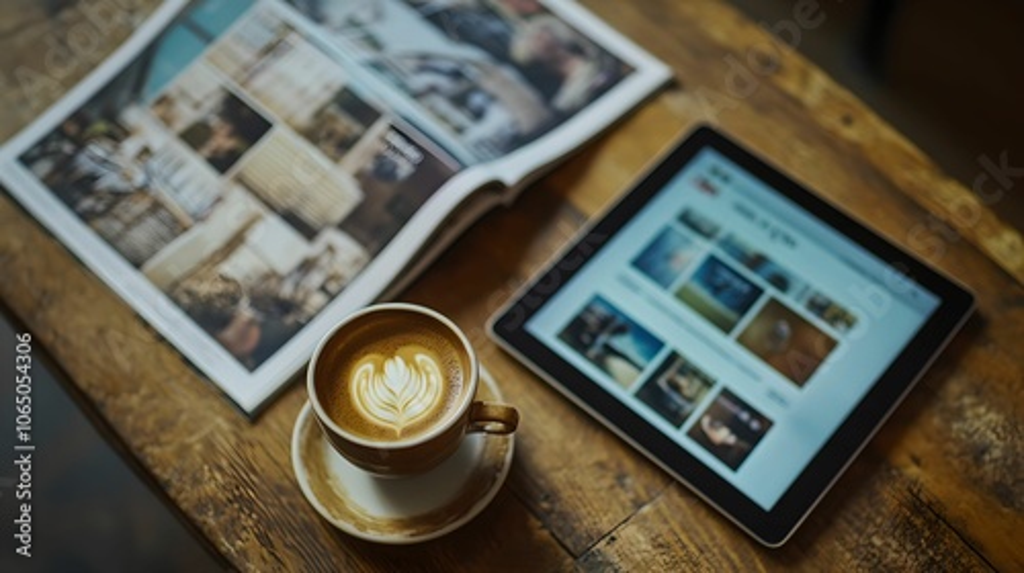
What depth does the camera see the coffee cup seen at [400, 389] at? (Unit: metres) approximately 0.914 m
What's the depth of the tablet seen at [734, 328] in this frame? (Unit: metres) approximately 0.999 m
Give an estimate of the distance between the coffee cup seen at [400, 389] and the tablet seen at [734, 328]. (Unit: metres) approximately 0.215 m
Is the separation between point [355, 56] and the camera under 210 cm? yes
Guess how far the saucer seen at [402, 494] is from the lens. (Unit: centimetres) approximately 93.6 cm
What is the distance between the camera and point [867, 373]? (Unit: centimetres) approximately 98.1 cm
